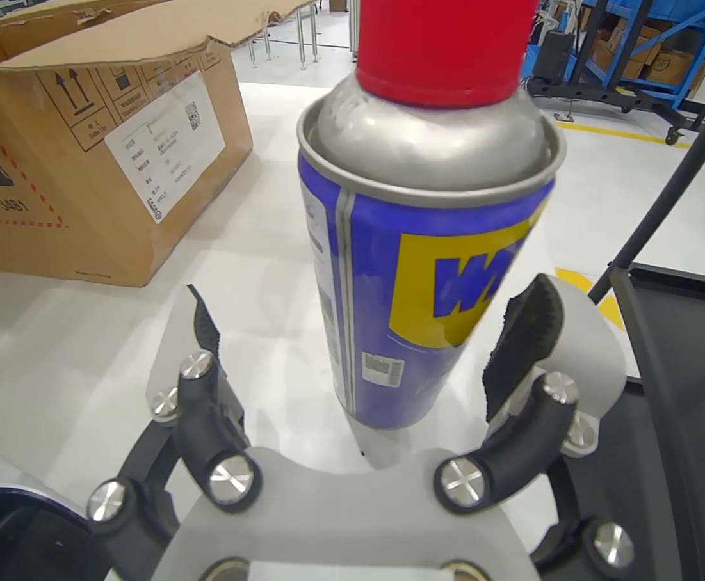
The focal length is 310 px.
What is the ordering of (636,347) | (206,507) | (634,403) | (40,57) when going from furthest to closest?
(634,403) → (636,347) → (40,57) → (206,507)

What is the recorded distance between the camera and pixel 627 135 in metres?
1.774

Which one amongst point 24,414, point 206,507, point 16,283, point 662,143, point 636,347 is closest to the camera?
point 206,507

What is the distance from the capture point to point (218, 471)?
62 mm

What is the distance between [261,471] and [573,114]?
2787mm

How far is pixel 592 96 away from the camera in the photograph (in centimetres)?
190.0

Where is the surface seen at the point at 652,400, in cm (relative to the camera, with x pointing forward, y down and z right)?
(38.2, 15.0, 40.1)

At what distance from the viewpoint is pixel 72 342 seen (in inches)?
8.53

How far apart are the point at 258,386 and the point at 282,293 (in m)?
0.073

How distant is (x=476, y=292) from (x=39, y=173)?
238mm

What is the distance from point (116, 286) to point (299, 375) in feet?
0.572

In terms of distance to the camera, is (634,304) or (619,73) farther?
(619,73)

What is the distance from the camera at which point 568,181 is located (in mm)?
1450

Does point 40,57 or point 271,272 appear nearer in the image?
point 40,57

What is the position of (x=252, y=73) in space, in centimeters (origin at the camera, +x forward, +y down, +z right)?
(273.3, -203.0, -95.9)

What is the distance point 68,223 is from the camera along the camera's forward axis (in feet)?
0.641

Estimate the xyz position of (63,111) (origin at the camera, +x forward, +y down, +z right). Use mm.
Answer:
(160, -101, -164)

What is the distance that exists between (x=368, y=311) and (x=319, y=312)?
14.1 cm

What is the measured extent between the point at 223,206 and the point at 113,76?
0.455ft

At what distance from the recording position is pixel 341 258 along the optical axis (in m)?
0.079

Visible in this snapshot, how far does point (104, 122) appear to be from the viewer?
185 millimetres

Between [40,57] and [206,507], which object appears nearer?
[206,507]

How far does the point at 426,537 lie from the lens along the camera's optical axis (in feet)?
0.186
